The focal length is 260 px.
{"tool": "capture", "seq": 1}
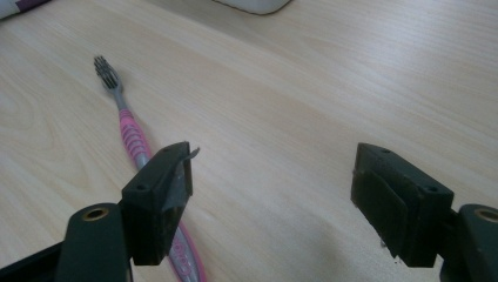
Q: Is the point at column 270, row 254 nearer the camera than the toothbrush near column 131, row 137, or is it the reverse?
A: The point at column 270, row 254.
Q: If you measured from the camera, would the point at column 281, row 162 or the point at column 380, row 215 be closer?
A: The point at column 380, row 215.
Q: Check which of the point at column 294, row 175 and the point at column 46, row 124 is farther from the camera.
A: The point at column 46, row 124.
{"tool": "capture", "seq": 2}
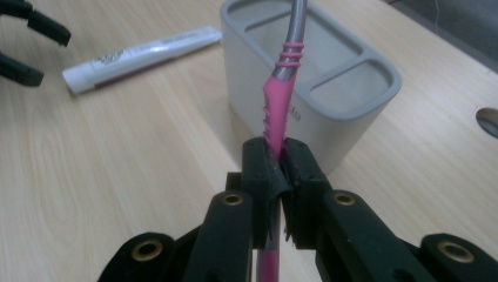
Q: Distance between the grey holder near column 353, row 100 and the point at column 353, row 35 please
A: About 51 mm.
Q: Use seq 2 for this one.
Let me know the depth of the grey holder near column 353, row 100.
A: About 210 mm.
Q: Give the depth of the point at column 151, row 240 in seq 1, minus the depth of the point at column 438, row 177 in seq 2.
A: -199 mm.
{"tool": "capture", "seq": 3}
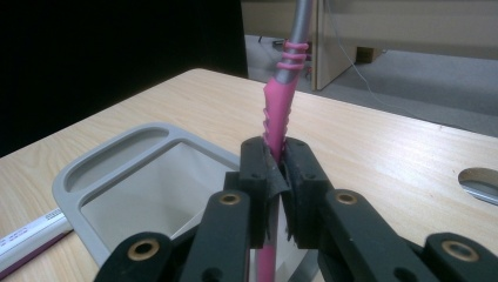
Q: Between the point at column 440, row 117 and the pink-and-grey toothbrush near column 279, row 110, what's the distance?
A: About 1626 mm.
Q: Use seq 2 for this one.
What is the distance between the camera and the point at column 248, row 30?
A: About 204 mm.
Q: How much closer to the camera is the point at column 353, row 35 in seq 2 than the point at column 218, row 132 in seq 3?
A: 164 mm.
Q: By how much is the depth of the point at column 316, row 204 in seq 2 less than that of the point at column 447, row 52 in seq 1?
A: 122 mm.
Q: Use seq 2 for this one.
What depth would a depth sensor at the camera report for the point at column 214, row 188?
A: About 250 mm.
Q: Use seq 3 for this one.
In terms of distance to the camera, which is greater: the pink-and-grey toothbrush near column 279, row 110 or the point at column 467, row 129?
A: The point at column 467, row 129.
